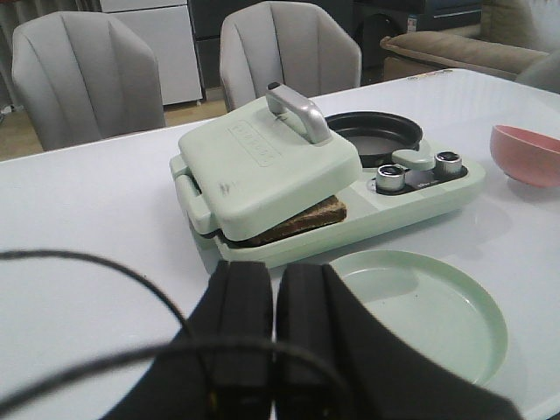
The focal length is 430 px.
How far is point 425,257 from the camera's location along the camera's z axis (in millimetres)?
458

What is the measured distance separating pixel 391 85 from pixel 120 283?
81.6 centimetres

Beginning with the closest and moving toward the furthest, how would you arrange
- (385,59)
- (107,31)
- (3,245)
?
(3,245) → (107,31) → (385,59)

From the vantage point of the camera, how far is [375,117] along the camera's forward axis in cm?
68.5

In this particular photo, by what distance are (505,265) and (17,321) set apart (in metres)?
0.53

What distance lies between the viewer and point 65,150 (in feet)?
2.76

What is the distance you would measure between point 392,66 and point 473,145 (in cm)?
127.0

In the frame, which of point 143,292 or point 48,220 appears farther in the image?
point 48,220

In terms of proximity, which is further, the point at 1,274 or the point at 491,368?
the point at 1,274

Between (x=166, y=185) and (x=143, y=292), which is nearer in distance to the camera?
(x=143, y=292)

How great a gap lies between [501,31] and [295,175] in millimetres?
1705

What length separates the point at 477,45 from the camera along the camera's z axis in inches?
60.72

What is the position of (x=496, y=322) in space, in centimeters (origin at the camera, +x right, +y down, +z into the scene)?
(19.1, 11.7, 38.4)

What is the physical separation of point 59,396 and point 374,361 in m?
0.39

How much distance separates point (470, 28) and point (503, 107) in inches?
53.76

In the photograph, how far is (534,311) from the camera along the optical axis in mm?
416

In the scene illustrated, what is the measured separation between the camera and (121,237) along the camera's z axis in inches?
22.47

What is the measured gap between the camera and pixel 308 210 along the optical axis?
450 millimetres

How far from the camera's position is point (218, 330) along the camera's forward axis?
0.08 metres

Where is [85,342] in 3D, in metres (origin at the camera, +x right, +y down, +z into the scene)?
(-0.191, 0.148, 0.422)

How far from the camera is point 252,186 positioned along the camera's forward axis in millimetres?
441

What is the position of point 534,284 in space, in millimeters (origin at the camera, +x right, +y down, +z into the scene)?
(262, 97, 447)

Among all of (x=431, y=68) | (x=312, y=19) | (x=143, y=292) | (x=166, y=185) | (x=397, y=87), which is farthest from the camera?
(x=431, y=68)
